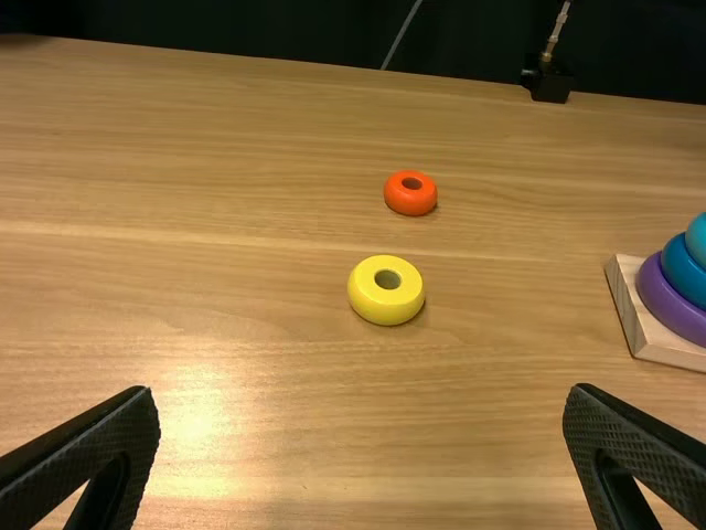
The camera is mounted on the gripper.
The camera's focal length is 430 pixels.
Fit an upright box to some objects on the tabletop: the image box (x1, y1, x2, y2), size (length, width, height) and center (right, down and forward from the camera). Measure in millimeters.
- yellow ring: [347, 255, 425, 326], [45, 43, 20], [19, 18, 269] mm

